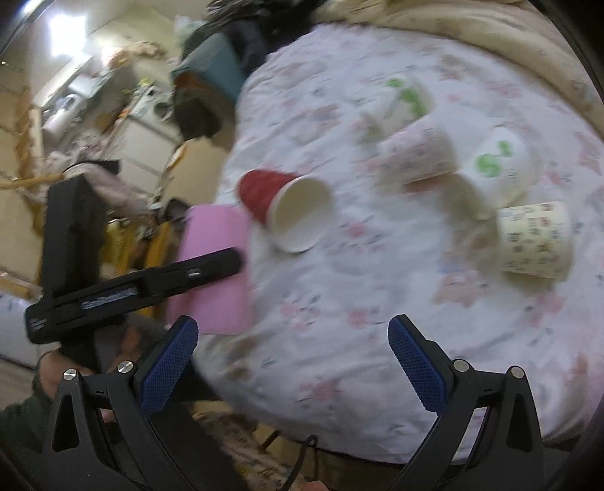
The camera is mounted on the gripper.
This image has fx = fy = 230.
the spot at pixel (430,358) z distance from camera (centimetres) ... 7.0
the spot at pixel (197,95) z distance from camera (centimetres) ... 47.7
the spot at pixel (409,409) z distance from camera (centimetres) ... 14.8
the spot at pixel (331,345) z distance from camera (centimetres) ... 21.9
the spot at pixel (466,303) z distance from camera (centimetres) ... 15.9
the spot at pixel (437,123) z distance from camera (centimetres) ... 15.9
